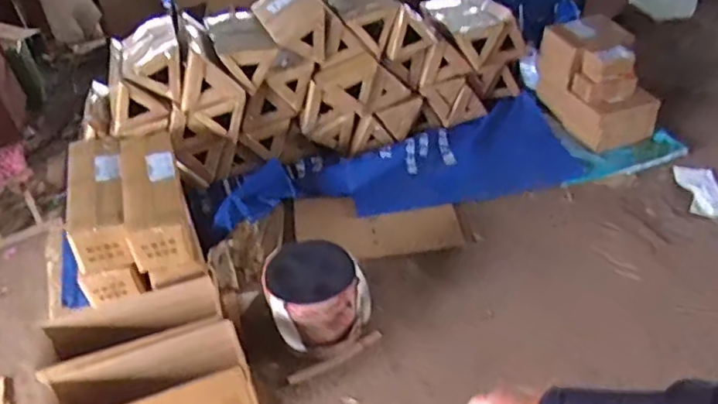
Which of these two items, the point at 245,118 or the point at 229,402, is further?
the point at 245,118

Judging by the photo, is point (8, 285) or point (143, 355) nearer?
point (143, 355)

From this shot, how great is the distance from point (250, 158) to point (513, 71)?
3.977 ft

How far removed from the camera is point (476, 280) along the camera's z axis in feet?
6.663

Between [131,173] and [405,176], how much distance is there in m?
1.052

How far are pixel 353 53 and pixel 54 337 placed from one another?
1314 mm

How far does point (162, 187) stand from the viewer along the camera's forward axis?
1.767 m

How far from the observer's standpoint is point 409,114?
2404mm

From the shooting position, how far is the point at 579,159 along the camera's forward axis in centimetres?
227.4

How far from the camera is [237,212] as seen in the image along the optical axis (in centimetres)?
197.1

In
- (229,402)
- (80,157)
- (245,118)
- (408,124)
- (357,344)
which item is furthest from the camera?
(408,124)

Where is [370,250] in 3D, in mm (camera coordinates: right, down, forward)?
(38, 166, 2023)

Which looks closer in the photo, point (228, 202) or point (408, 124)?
point (228, 202)

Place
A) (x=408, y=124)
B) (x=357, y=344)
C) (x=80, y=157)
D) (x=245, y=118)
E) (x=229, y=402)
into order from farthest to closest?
(x=408, y=124) → (x=245, y=118) → (x=80, y=157) → (x=357, y=344) → (x=229, y=402)

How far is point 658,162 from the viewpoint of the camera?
233.0 cm

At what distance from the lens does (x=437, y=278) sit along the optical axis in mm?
2021

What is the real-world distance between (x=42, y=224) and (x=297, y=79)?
1.035m

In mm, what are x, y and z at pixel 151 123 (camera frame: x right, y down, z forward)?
(-701, -265, 1992)

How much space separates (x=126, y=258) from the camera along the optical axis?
1.725 meters

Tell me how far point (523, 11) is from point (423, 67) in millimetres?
562

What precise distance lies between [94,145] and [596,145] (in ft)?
6.790

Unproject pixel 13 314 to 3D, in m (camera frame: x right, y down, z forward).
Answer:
(-1.062, 0.346, 1.813)

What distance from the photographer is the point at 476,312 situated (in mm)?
2044
